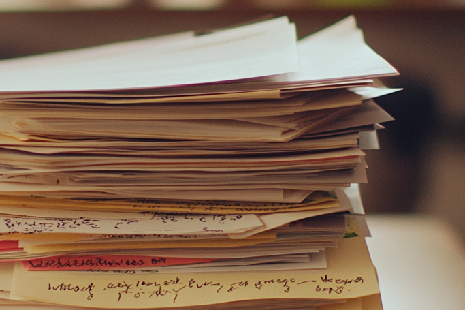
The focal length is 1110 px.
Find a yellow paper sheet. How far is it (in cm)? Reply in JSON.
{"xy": [205, 287], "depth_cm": 46.8}
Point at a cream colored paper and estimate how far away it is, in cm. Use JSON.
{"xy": [134, 65], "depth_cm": 50.1}
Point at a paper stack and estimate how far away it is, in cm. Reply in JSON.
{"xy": [152, 229], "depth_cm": 46.4}
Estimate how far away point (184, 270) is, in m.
0.473
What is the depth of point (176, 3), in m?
1.232
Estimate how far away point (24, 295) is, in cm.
46.4
